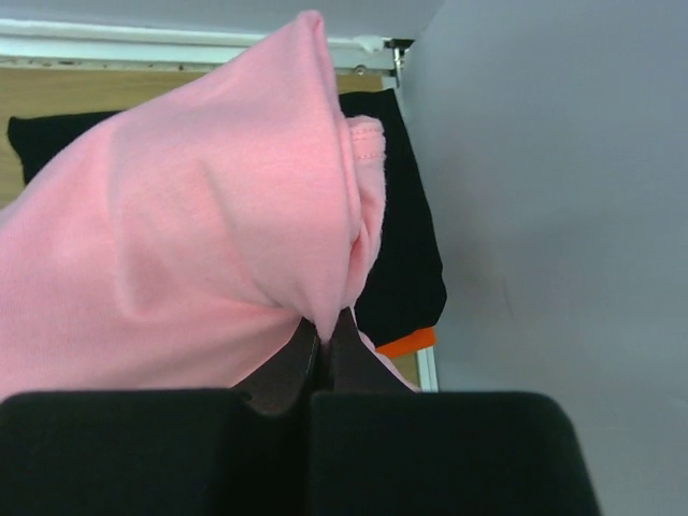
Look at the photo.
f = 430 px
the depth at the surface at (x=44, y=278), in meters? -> 0.143 meters
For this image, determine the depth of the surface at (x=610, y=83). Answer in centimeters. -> 22.6 centimeters
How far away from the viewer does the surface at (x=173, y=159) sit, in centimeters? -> 13.6 centimeters
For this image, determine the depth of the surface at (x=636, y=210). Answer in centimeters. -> 21.9 centimeters
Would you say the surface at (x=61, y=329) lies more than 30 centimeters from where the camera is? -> no
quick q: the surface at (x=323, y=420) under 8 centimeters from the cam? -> yes
